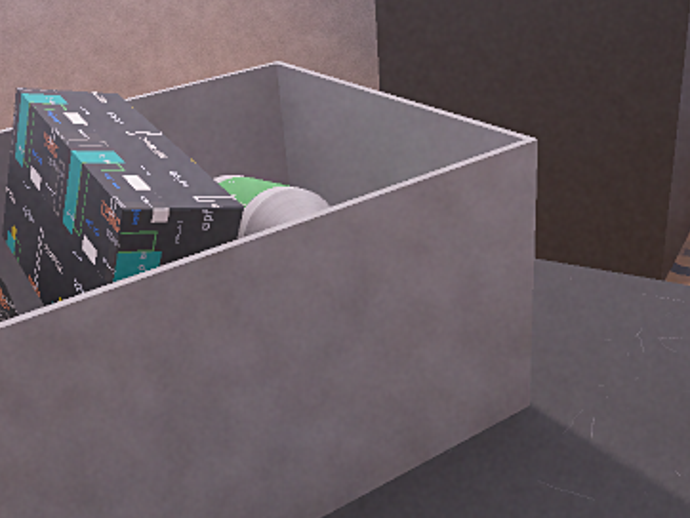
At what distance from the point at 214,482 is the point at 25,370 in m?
0.116

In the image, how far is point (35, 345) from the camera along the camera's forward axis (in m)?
0.328

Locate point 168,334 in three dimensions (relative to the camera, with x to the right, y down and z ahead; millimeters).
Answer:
(-75, 32, 362)

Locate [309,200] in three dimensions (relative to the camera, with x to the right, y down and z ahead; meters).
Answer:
(-0.020, -0.032, 0.472)

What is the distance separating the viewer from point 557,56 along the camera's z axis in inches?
77.83

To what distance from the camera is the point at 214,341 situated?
37.8 centimetres

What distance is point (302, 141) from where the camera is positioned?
0.649m

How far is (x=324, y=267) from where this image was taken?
0.400m

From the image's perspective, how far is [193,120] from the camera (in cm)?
61.9

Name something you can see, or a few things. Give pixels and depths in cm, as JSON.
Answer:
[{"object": "box", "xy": [103, 195], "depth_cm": 38.8}]

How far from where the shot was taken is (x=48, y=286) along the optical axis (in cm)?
45.7

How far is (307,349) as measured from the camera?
411 millimetres
